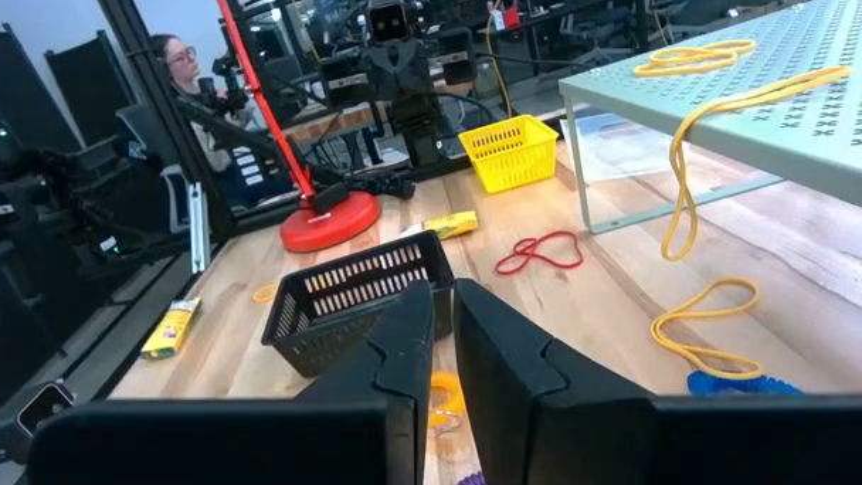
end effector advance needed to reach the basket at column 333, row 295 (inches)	11.8
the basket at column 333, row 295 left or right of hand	left
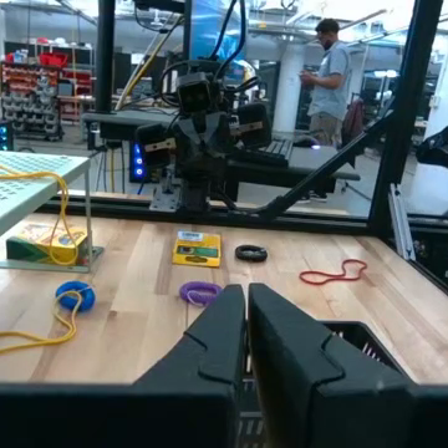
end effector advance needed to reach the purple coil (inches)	14.0
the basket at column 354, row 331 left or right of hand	right
